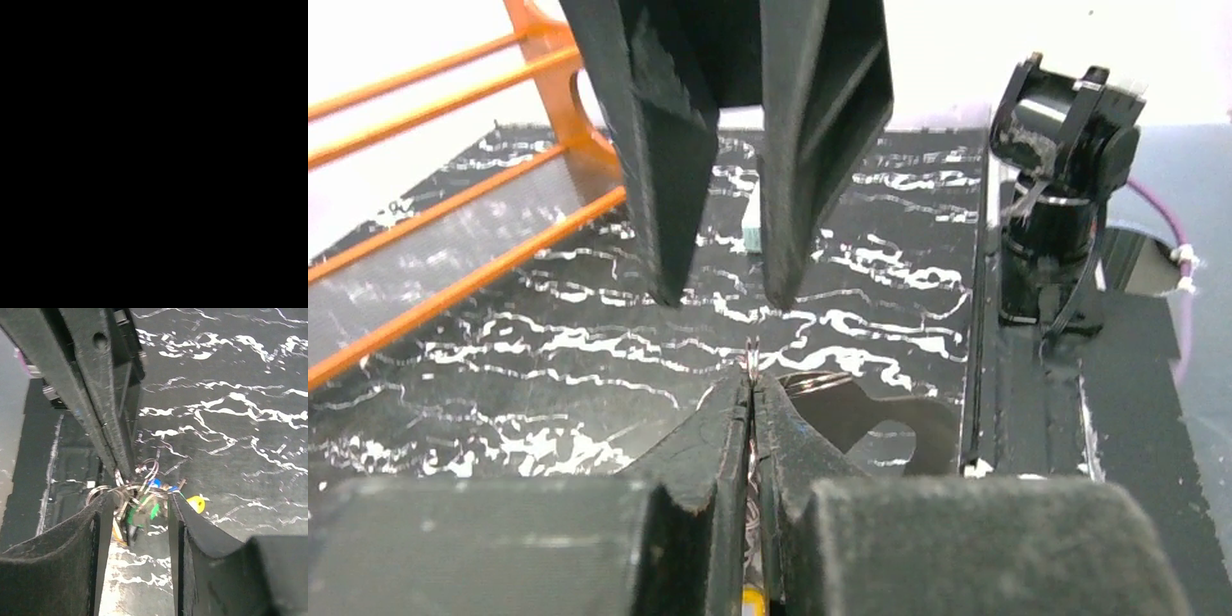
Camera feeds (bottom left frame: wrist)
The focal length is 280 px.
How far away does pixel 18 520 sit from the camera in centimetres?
36.0

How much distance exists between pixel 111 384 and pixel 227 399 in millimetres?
287

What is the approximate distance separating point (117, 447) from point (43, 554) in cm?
9.7

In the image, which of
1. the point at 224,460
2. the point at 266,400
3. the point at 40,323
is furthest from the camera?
the point at 266,400

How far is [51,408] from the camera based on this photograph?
417 millimetres

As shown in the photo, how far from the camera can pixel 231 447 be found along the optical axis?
1.236ft

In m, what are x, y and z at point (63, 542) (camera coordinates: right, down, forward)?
(-0.026, 0.023, 0.079)

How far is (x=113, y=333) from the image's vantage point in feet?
0.54

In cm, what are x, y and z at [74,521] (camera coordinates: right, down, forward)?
(-2.9, 2.2, 10.1)

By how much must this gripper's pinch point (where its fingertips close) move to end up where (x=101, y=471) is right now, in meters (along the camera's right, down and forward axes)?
(-0.063, -0.006, 0.229)

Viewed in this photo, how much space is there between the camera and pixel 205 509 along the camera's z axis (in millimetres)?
350

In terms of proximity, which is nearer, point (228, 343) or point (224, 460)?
point (224, 460)

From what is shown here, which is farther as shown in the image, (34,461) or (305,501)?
(34,461)

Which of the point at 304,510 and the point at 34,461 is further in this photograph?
the point at 34,461

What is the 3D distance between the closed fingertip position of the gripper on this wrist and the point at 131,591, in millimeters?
219

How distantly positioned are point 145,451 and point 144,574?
6.19 inches

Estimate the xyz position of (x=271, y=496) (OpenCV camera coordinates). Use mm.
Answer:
(148, 43, 350)

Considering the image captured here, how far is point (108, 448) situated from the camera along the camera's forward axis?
0.533 feet

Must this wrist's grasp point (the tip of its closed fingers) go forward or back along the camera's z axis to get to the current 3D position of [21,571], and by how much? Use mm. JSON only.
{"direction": "back", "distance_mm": 104}

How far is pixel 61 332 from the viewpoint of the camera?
0.15 meters

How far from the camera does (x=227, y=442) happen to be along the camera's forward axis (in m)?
0.38

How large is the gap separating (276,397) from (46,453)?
33.8cm

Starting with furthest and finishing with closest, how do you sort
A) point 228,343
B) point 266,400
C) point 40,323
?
1. point 228,343
2. point 266,400
3. point 40,323

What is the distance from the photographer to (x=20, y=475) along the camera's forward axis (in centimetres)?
38.2

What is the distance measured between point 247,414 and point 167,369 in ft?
0.46

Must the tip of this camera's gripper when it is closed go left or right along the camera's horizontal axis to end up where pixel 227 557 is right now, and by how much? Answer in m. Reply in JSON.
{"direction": "right", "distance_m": 0.020}

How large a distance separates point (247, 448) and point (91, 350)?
0.925 ft
